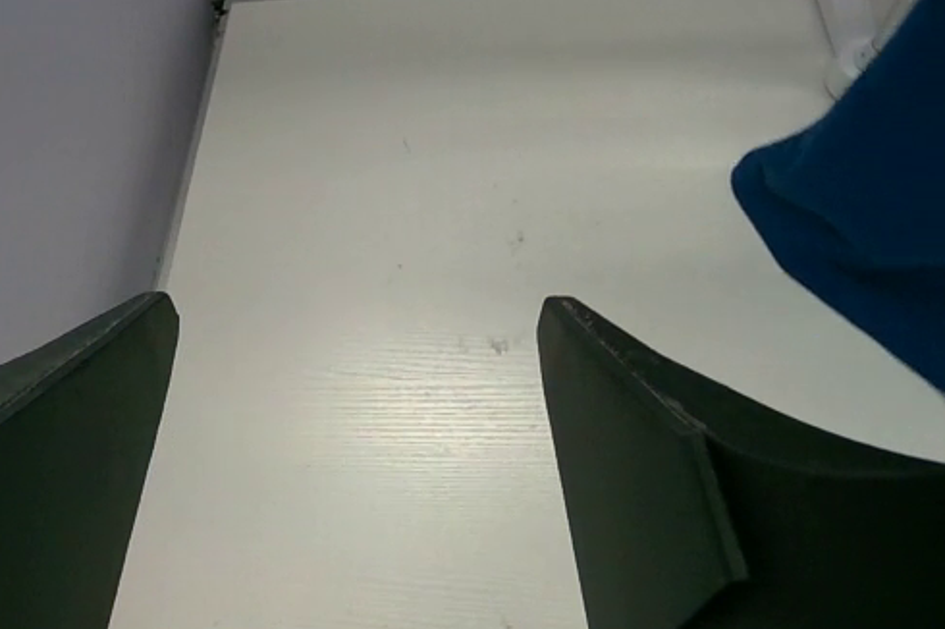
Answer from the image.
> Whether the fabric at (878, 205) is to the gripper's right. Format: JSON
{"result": true}
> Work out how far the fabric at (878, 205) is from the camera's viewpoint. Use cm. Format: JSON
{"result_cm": 45.0}
